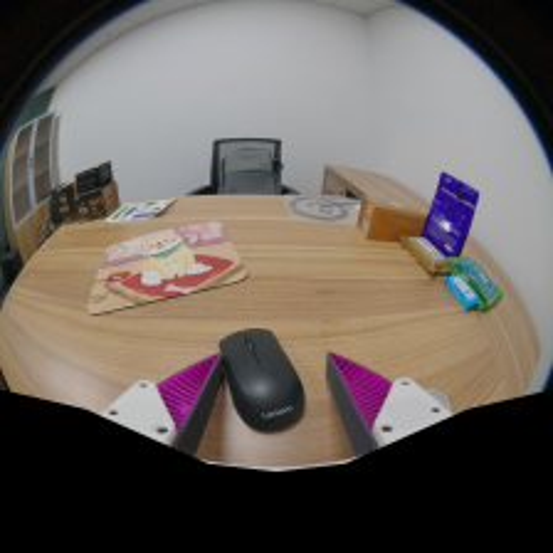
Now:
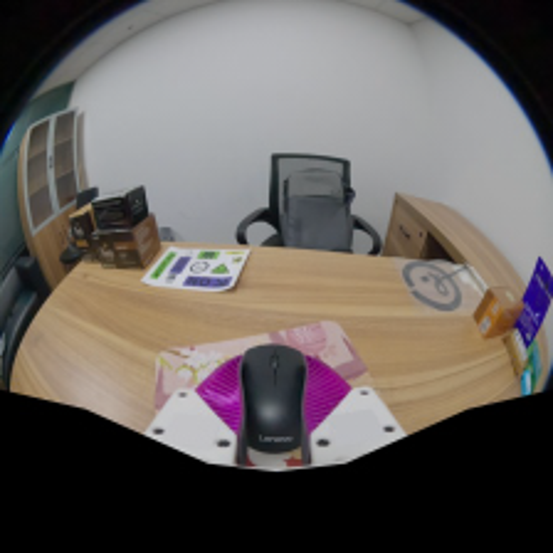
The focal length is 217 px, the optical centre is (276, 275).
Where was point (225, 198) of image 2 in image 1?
[178, 183]
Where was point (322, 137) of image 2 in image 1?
[262, 123]
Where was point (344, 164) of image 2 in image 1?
[276, 143]
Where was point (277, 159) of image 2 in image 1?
[218, 144]
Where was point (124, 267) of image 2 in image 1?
[94, 218]
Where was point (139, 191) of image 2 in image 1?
[107, 164]
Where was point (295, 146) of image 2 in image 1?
[238, 133]
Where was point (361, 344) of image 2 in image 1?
[232, 230]
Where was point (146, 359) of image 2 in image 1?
[101, 251]
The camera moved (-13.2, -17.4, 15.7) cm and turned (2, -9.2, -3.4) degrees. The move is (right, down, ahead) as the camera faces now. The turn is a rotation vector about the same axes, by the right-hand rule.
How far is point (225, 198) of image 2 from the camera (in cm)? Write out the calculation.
Same point in image 1: (178, 183)
Lens distortion: too large to triangulate
Estimated depth ≈ 156.0 cm
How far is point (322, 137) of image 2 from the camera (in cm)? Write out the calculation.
Same point in image 1: (262, 123)
Lens distortion: too large to triangulate
Estimated depth ≈ 123.7 cm
